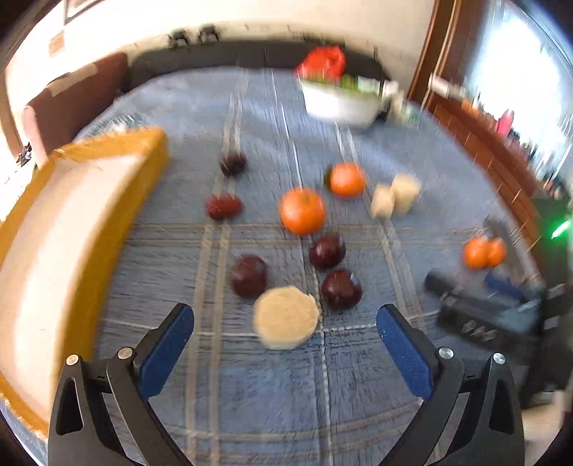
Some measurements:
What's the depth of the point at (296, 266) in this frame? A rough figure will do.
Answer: 17 cm from the camera.
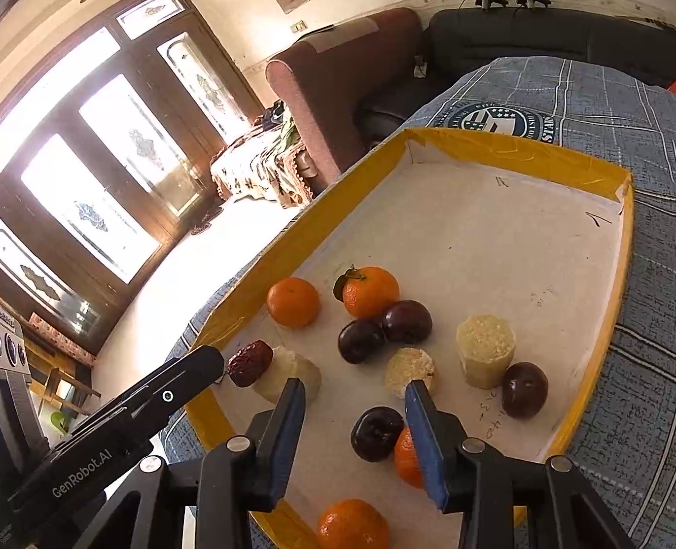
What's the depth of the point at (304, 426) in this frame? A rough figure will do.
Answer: 17 cm from the camera.
